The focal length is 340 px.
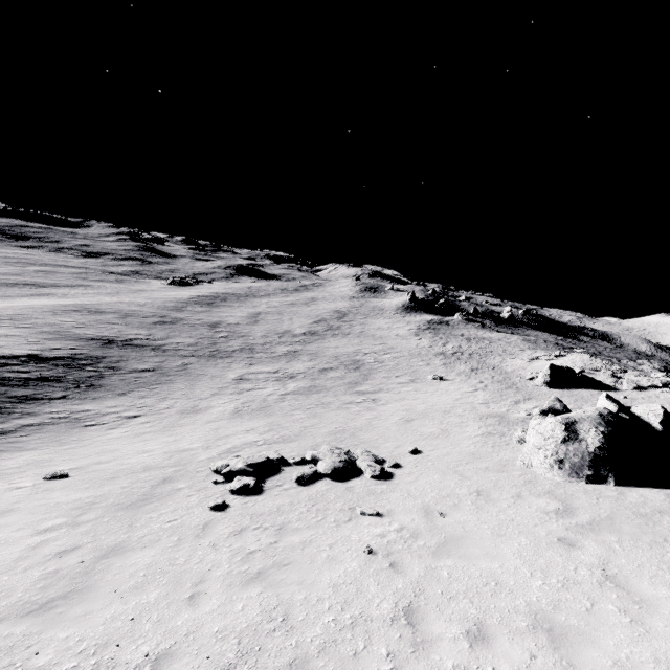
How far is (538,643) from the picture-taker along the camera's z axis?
17.5 feet

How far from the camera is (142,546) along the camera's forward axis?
8.55m

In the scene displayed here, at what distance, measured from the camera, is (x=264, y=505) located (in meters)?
10.5

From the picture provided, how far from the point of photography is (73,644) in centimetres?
577

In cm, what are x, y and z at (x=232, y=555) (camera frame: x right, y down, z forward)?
(-246, 531, 808)

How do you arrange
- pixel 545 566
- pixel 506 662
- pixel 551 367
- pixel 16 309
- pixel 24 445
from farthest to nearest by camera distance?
pixel 16 309 → pixel 551 367 → pixel 24 445 → pixel 545 566 → pixel 506 662

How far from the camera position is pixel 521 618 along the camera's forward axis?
5820 mm

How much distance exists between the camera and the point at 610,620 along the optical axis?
568cm

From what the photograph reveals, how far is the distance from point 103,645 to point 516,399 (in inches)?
1147

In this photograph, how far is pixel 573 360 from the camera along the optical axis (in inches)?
1492

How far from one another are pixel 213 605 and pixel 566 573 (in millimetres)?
7147

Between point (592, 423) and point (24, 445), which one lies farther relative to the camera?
point (24, 445)

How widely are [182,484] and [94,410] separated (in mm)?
13187

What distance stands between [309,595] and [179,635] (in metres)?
2.34

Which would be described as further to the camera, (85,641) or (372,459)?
(372,459)

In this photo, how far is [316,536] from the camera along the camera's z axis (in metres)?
8.69

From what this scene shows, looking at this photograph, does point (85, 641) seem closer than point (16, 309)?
Yes

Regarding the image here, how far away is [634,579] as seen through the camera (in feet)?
21.7

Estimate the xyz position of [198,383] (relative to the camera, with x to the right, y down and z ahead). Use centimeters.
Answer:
(-1190, 424, 2917)

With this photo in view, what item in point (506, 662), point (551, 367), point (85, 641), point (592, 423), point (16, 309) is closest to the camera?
point (506, 662)

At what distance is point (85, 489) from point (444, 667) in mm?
12780

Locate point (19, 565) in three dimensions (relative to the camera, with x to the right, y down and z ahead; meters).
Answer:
(-7.53, 5.51, 8.00)

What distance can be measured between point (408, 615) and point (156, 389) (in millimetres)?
25649
